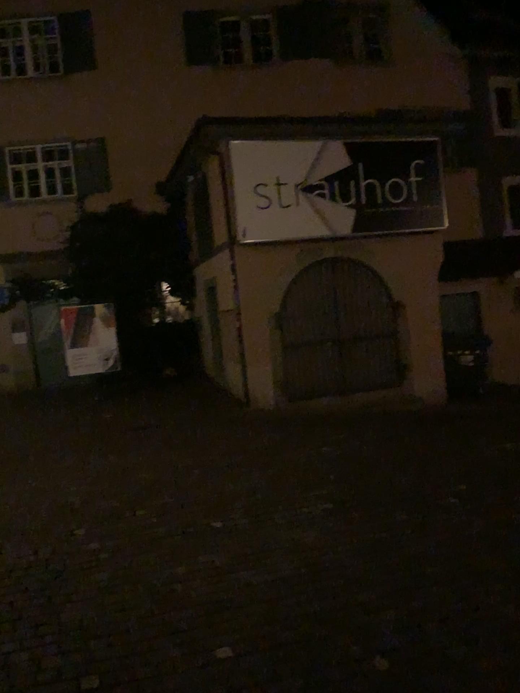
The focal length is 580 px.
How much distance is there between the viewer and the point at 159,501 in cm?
494

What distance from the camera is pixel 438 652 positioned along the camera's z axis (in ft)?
8.68

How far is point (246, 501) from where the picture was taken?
4895 mm

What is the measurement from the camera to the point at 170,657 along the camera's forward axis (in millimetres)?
2674

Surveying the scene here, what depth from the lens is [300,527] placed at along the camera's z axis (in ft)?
14.0

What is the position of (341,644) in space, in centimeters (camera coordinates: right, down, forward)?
(39, 145, 274)

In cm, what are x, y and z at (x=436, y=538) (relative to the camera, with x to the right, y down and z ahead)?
(123, 139, 400)

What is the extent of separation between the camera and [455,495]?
4902 mm

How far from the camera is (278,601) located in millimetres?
3172

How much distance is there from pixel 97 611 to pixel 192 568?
2.24 feet

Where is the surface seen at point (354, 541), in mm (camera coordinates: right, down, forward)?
(665, 1403, 3980)

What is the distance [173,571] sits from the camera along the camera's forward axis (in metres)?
3.59

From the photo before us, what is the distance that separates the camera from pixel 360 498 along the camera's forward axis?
489 centimetres

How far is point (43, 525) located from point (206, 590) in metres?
1.74
